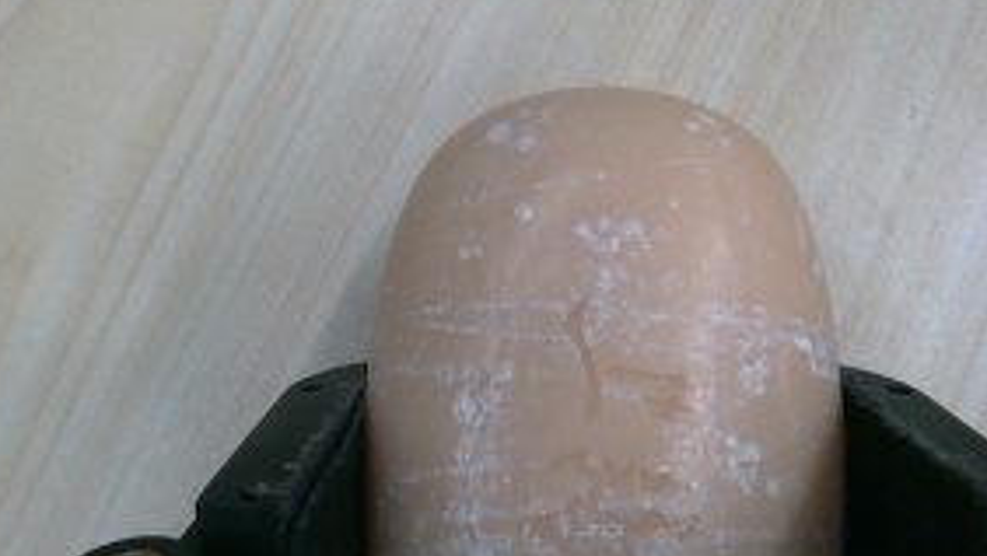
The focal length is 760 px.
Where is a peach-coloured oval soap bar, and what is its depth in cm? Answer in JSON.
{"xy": [607, 417], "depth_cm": 7.4}
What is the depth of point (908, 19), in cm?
13.5
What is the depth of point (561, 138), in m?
0.084
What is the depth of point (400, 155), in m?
0.132
